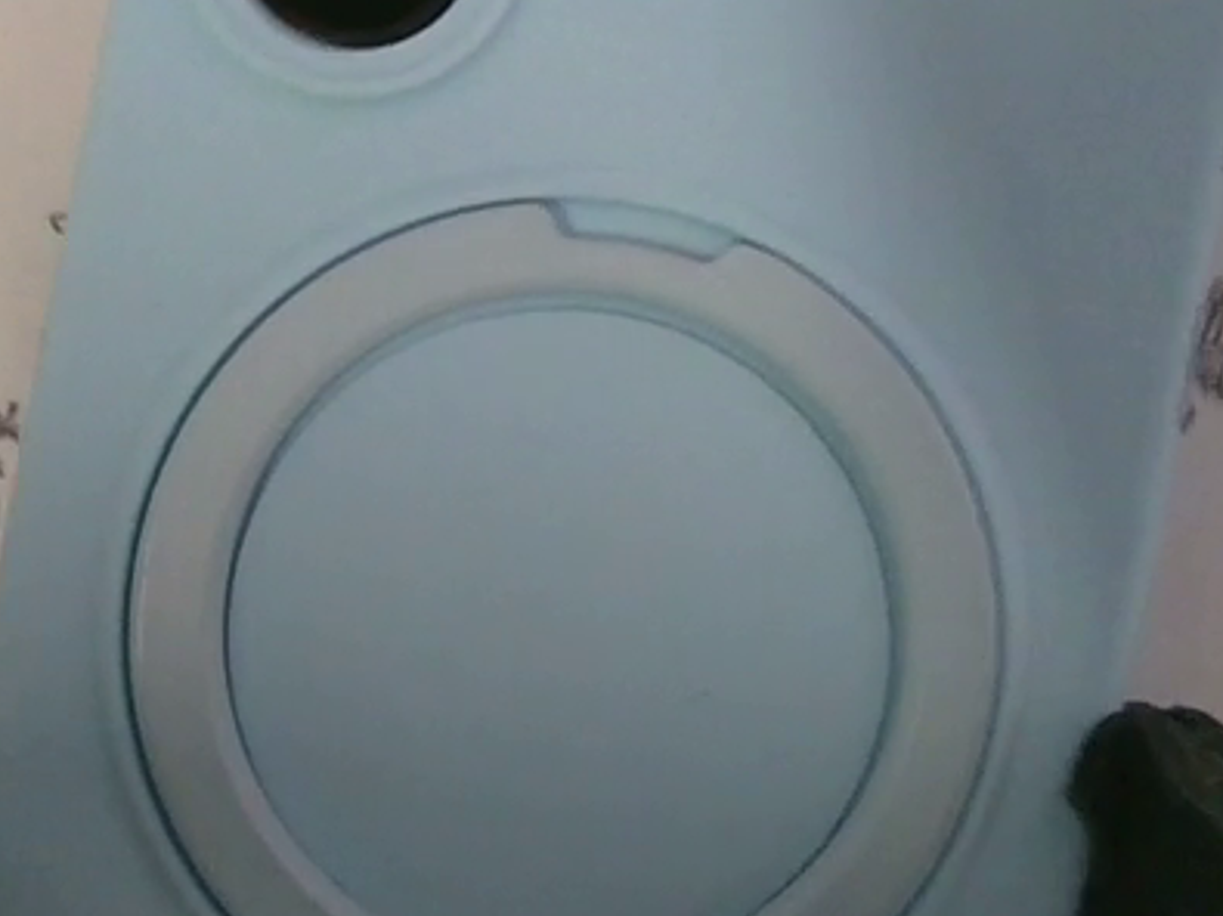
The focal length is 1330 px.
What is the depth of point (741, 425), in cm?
8.7
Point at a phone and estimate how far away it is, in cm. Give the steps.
Pixel: (602, 416)
Opposite edges: (70, 243), (1168, 451)
Span in the image = √((1168 - 70)² + (451 - 243)²) = 1118 px
True span ≈ 7.5 cm
Distance from the camera = focal length · true span / span in the image = 1330 · 7.5 / 1118 = 8.9 cm
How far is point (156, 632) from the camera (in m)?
0.087
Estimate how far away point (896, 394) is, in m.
0.087
